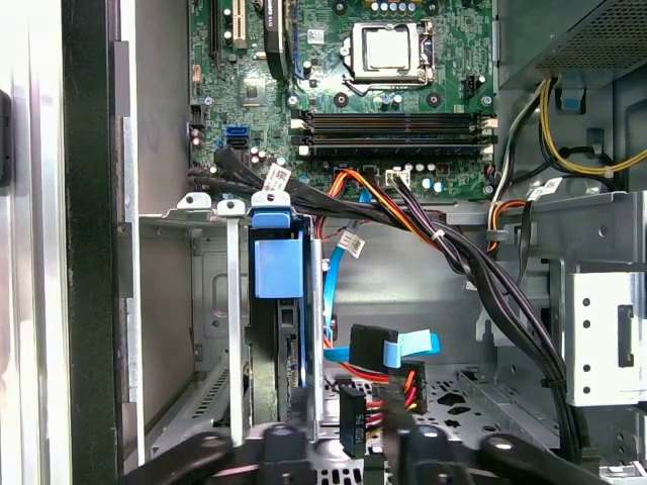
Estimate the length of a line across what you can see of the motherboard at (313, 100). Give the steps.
True span ≈ 24.5 cm
Edge pixels: (190, 100), (493, 100)
Span in the image = 493 − 190 = 303 px
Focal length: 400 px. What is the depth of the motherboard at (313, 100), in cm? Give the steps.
Distance from the camera = focal length × true span / span in the image = 400 × 24.5 / 303 = 32.3 cm
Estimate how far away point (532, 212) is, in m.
0.266
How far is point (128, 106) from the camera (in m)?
0.167
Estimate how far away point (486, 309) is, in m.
0.230
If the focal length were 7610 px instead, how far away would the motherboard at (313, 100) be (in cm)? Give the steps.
Distance from the camera = focal length × true span / span in the image = 7610 × 24.5 / 303 = 615.3 cm
